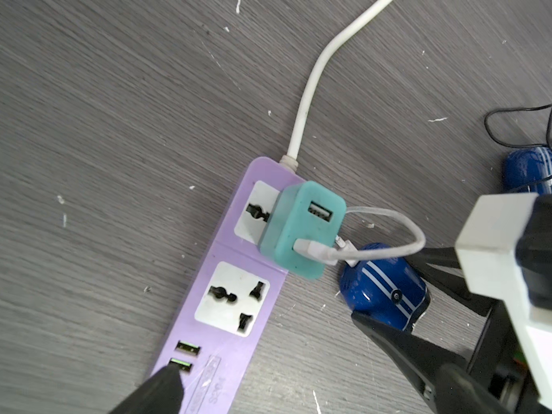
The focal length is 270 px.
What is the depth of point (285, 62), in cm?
19.4
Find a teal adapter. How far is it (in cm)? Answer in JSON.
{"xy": [308, 210], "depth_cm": 12.6}
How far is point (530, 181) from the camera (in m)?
0.262
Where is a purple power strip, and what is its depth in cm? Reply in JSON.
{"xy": [213, 377], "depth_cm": 15.0}
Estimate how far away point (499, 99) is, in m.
0.279
